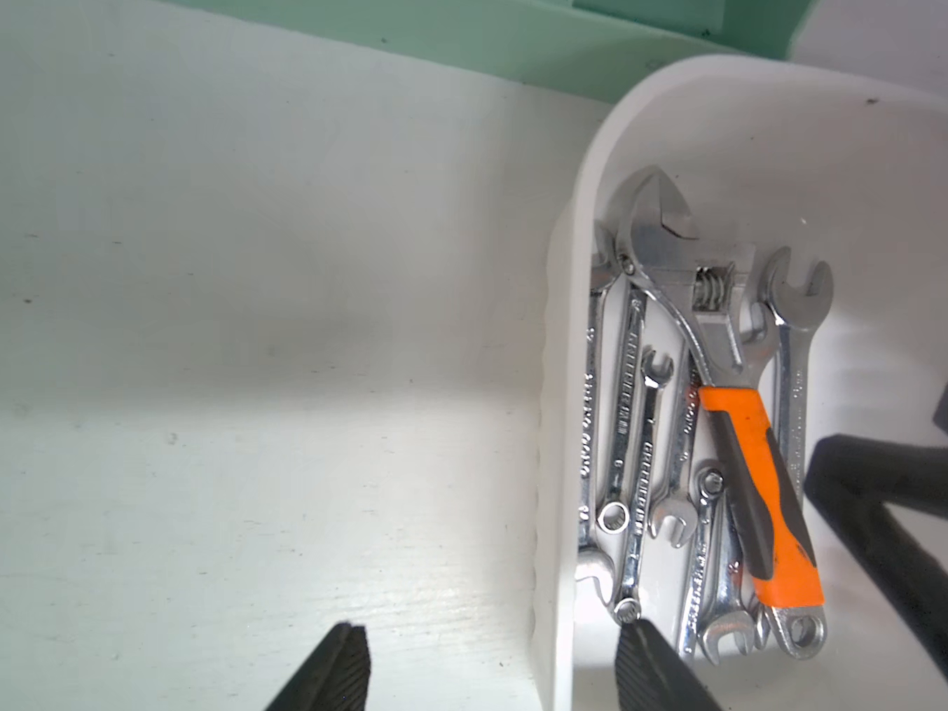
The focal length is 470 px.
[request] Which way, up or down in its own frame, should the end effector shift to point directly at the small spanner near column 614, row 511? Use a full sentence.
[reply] In the gripper frame, pointing straight at the small spanner near column 614, row 511 requires the gripper to move down.
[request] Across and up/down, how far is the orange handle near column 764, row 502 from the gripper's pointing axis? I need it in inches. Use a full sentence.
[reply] To center the orange handle near column 764, row 502 on the tool axis, the gripper moves 4.4 in to the right and 1.8 in down.
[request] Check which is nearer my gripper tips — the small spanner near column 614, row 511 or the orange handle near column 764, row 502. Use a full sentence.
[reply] Comparing the small spanner near column 614, row 511 with the orange handle near column 764, row 502, the fingertips are nearer to the small spanner.
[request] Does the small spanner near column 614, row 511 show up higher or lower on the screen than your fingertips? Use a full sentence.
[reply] In the image, the small spanner near column 614, row 511 appears higher than the fingertips.
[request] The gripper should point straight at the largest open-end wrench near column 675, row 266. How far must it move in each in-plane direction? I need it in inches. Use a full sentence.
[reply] The sideways and vertical offset from the gripper's axis to the largest open-end wrench near column 675, row 266 is 3.0 in to the right and 1.4 in up.
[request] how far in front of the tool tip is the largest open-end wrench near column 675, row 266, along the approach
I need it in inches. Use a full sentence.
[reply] The axial distance from the jaws to the largest open-end wrench near column 675, row 266 is 5.5 in.
